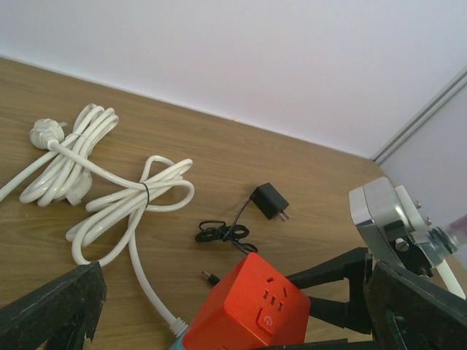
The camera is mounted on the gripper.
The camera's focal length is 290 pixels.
Could you figure out which of the red cube socket and the black plug at (268, 200) is farther away?
The black plug
need width of the black plug at (268, 200)
3.9 cm
How long is the black plug at (268, 200)?
6.9 cm
